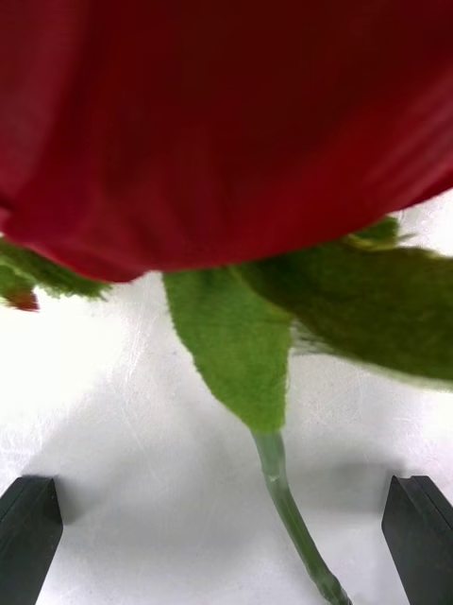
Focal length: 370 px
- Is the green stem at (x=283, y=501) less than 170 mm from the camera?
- yes
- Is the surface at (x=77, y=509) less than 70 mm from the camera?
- no
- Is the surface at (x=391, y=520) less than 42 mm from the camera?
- no
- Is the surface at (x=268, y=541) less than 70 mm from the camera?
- no
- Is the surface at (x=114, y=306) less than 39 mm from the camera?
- no
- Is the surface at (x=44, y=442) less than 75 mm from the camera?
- no
